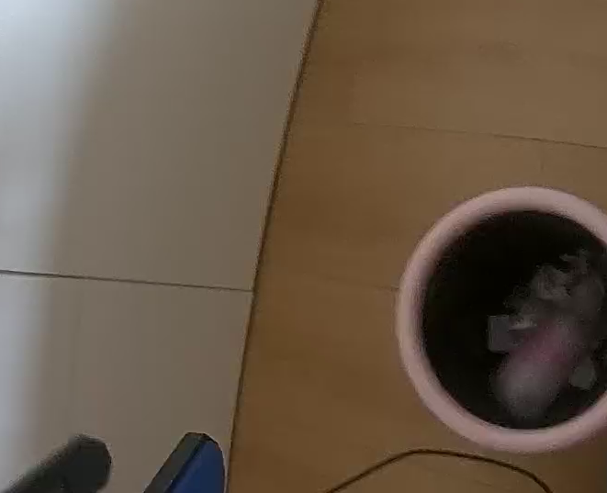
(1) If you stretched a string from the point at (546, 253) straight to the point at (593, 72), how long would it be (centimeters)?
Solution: 22.3 cm
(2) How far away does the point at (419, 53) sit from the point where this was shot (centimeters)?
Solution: 64.1 cm
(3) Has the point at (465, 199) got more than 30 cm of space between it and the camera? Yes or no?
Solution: Yes
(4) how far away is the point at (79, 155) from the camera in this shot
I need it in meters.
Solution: 0.499 m
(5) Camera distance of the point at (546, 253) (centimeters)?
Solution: 46.0 cm
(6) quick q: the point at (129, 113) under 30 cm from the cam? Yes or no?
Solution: No
